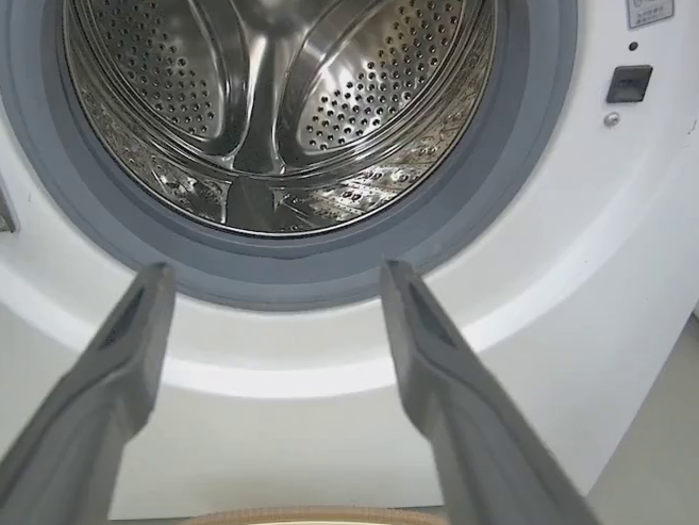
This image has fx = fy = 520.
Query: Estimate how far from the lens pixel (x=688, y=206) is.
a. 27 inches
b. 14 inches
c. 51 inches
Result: b. 14 inches
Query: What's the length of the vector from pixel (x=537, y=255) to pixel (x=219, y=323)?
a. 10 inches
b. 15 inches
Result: a. 10 inches
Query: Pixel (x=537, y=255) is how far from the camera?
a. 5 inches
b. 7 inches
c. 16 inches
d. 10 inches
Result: c. 16 inches
